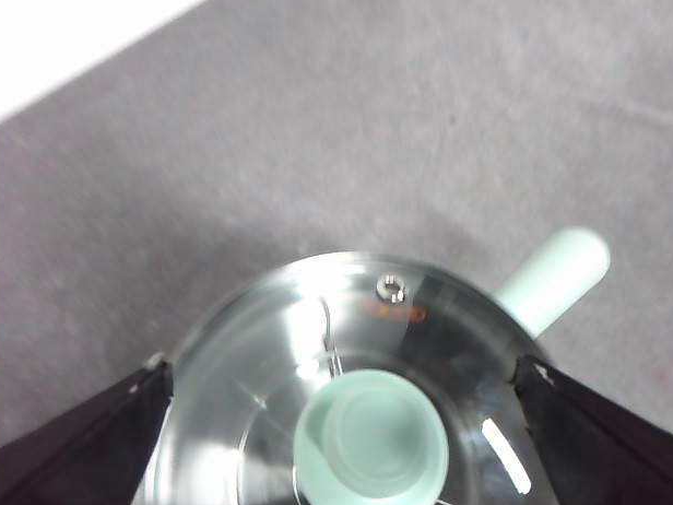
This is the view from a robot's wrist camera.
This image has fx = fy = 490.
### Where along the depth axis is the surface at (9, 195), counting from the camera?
15.4 inches.

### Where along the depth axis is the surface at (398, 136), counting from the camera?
17.0 inches.

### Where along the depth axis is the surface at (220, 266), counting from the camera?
14.4 inches.

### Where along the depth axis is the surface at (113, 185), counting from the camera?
15.6 inches.

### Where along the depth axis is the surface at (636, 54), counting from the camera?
19.3 inches.

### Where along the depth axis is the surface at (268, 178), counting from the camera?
16.0 inches.

